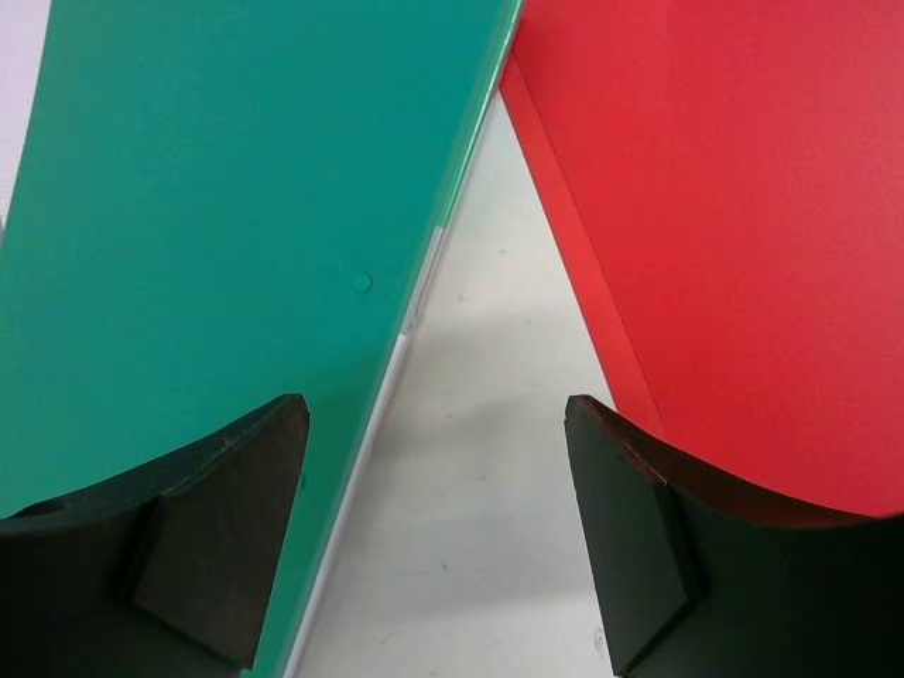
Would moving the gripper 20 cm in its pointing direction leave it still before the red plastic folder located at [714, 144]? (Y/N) N
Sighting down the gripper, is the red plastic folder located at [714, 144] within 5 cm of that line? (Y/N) N
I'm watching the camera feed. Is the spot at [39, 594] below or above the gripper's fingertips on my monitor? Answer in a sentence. In the image, the spot at [39, 594] is below the gripper's fingertips.
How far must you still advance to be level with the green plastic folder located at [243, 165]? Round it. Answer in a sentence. Along where the gripper points, the separation between its tips and the green plastic folder located at [243, 165] is 12 cm.
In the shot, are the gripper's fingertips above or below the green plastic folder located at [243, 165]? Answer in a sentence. The gripper's fingertips appear below the green plastic folder located at [243, 165] in the shot.
